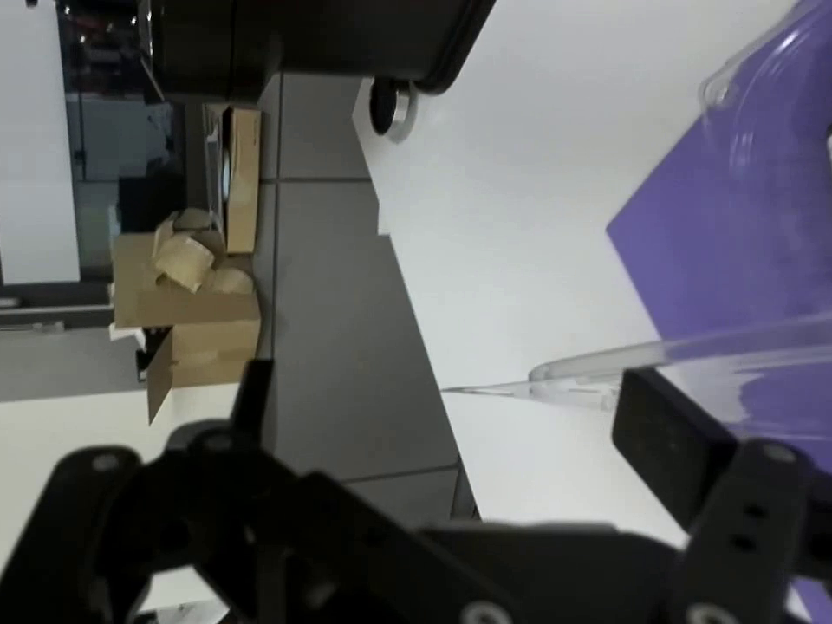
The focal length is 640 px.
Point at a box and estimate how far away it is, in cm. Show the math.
Location: (205, 352)
Opposite edges: (159, 228), (215, 383)
Span in the image = sqrt((215 - 159)^2 + (383 - 228)^2) = 165 px
Physical span: about 40.8 cm
Distance = focal length * physical span / span in the image = 640 * 40.8 / 165 = 158.3 cm
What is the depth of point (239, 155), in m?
1.324
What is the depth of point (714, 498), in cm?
9.5
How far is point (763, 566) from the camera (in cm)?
8.0
